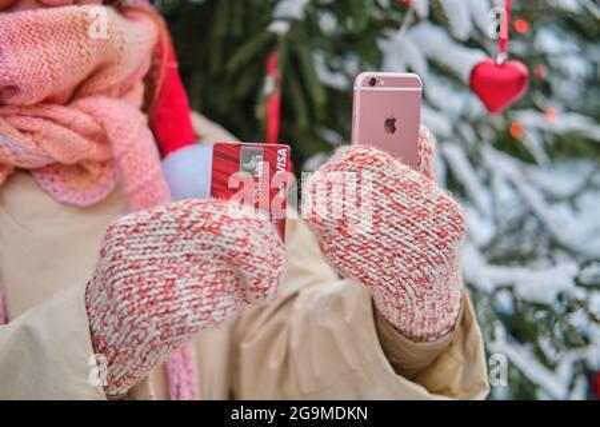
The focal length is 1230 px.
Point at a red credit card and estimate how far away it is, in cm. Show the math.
Location: (254, 178)
Opposite edges: (214, 147), (287, 203)
Span in pixels = sqrt((287 - 214)**2 + (203 - 147)**2) = 92 px
Physical span ~ 7.8 cm
Distance = focal length * physical span / span in pixels = 1230 * 7.8 / 92 = 104.3 cm
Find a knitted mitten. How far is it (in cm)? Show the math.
Location: (391, 235)
Opposite edges: (340, 150), (450, 328)
Span in pixels = sqrt((450 - 340)**2 + (328 - 150)**2) = 209 px
Physical span ~ 17.7 cm
Distance = focal length * physical span / span in pixels = 1230 * 17.7 / 209 = 104.2 cm
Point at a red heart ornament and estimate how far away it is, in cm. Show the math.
Location: (499, 83)
Opposite edges: (471, 87), (528, 79)
Span in pixels = sqrt((528 - 471)**2 + (87 - 79)**2) = 58 px
Physical span ~ 6.3 cm
Distance = focal length * physical span / span in pixels = 1230 * 6.3 / 58 = 133.6 cm
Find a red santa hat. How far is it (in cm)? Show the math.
Location: (171, 106)
Opposite edges: (166, 35), (174, 151)
Span in pixels = sqrt((174 - 166)**2 + (151 - 35)**2) = 116 px
Physical span ~ 12.6 cm
Distance = focal length * physical span / span in pixels = 1230 * 12.6 / 116 = 133.6 cm
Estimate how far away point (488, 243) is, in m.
1.787
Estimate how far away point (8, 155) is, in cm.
115.6
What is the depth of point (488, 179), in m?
1.759
